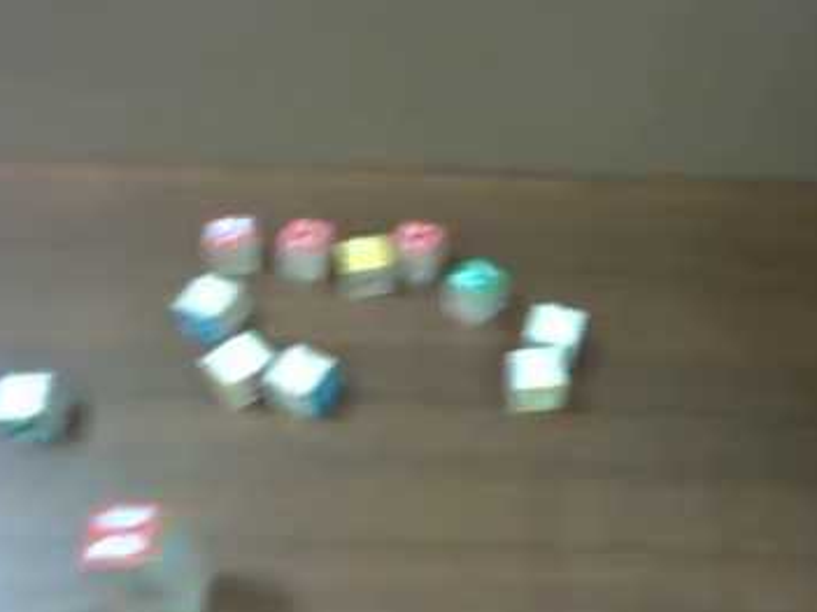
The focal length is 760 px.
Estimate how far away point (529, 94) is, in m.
0.567
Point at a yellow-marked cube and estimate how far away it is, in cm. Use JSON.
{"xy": [366, 254], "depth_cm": 53.5}
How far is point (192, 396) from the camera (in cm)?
49.8
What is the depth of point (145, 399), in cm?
49.5
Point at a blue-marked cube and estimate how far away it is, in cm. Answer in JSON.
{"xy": [210, 308], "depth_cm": 50.0}
